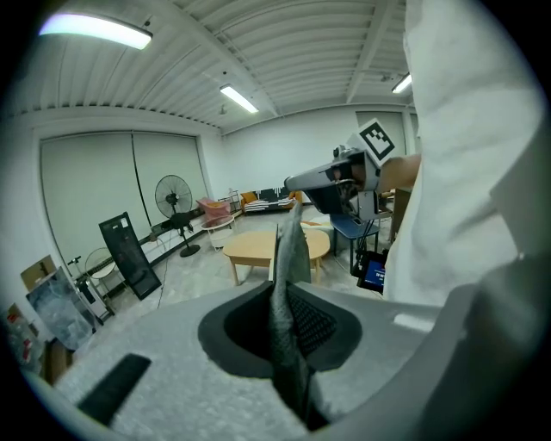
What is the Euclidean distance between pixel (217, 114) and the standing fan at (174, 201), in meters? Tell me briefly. That's roughly 2.58 m.
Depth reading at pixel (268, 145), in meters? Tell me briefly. Its depth is about 3.58 m.
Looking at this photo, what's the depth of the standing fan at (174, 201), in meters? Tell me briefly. Its depth is about 1.95 m.
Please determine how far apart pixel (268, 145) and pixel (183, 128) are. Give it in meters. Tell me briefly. Close to 2.34 m.
